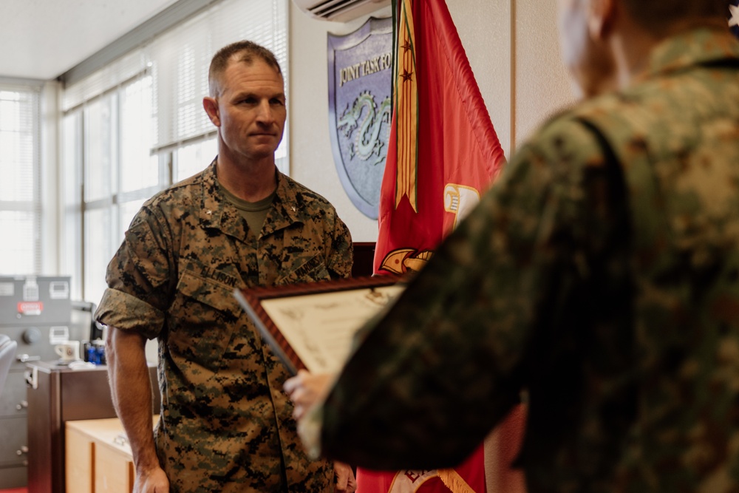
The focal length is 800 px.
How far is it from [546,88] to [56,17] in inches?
161

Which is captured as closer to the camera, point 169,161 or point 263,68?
point 263,68

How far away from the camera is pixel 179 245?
1744 millimetres

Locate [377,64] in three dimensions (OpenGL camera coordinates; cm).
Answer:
(3, 73, -318)

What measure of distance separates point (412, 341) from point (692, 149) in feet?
0.82

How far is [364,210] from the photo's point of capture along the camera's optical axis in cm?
328

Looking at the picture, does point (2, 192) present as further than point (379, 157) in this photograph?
Yes

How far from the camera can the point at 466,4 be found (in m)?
2.75

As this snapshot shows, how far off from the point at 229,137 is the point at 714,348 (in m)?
1.40

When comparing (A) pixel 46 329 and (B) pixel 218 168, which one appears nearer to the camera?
(B) pixel 218 168

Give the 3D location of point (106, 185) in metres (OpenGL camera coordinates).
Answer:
(-2.10, 0.49, -6.35)

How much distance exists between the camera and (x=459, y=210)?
2.08 metres

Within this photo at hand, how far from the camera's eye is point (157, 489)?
1.64 m

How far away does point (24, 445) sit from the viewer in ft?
17.7

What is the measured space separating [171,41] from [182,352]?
3.90 m

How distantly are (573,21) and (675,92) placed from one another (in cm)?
12

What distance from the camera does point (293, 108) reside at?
388 centimetres

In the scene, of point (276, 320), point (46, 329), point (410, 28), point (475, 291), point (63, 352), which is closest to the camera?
point (475, 291)

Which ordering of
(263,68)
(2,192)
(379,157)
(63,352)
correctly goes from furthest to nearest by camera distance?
(2,192), (63,352), (379,157), (263,68)

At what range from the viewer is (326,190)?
362 cm

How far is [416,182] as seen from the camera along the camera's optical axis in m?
2.18

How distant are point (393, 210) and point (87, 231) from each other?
5.15m

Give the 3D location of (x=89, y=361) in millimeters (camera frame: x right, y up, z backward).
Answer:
(-1746, -713, -4953)
